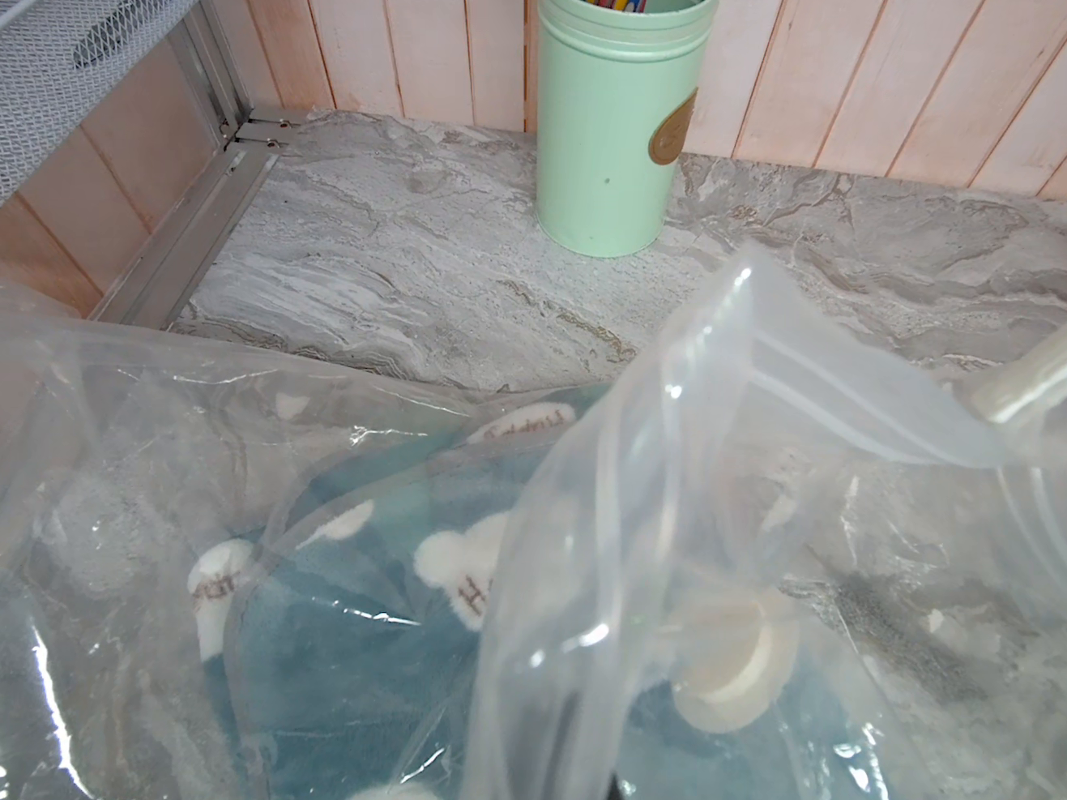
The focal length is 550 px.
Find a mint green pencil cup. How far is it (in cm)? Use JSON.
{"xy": [618, 61], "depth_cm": 29.8}
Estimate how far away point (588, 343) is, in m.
0.360
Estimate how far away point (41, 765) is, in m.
0.231
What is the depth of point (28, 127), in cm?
24.4
